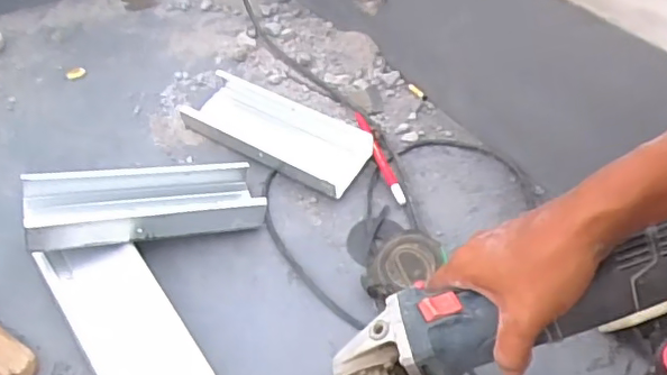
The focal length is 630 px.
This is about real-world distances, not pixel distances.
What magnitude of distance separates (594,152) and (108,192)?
1.625ft

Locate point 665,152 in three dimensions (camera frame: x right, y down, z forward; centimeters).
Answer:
(19.4, -2.1, 36.8)

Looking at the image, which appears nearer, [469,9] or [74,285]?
[74,285]

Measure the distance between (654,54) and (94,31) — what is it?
71.5cm

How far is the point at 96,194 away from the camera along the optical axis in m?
0.63

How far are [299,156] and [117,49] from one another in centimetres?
32.6

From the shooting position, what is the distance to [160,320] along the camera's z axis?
552mm

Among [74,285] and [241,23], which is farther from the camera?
[241,23]

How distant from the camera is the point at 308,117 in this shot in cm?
72.8

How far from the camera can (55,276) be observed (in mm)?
569

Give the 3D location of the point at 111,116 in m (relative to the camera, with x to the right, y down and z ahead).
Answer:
(-0.270, -0.087, 0.765)

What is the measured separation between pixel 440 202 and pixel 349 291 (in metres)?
0.16

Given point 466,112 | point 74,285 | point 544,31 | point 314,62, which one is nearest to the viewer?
point 74,285

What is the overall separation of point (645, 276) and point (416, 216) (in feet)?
0.95

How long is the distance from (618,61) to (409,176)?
24.8 cm

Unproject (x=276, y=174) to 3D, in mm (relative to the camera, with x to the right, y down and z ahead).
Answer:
(-64, -14, 705)

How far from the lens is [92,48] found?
0.87m

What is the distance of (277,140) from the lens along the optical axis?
0.76 m

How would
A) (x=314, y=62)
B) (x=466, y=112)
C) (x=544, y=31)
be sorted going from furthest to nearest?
(x=314, y=62) > (x=466, y=112) > (x=544, y=31)

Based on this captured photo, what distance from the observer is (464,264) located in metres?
0.44

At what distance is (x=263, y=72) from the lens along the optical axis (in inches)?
33.20

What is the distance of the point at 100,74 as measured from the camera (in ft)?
2.73

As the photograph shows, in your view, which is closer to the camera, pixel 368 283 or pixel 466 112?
pixel 368 283
